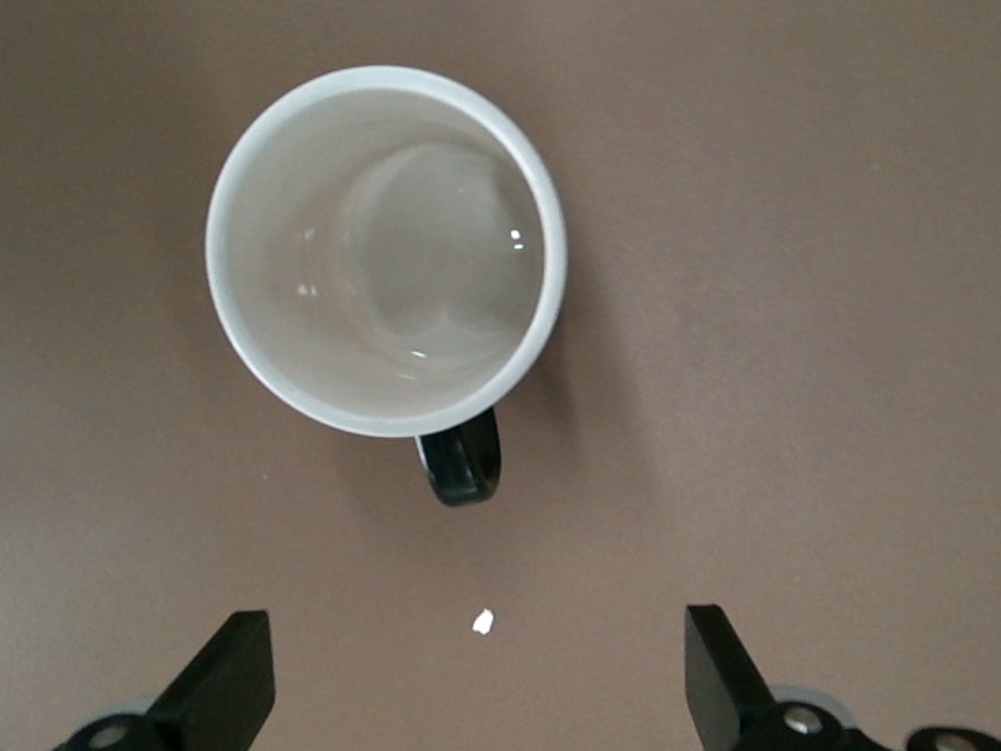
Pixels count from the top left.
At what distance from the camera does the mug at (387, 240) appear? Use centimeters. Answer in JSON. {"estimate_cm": 26.9}
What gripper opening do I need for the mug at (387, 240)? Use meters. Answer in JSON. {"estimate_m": 0.105}
